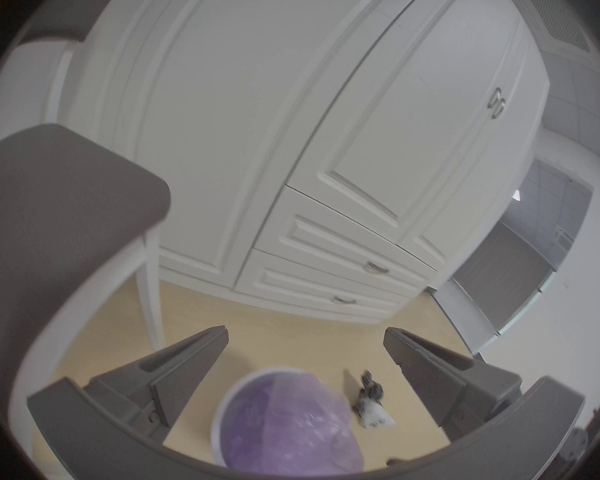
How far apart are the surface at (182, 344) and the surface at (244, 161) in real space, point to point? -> 33.5 centimeters
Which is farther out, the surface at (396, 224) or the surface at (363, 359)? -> the surface at (363, 359)
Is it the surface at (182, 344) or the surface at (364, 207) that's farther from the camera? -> the surface at (364, 207)
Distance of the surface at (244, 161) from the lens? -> 32.3 centimeters
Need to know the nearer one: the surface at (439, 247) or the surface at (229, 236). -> the surface at (229, 236)
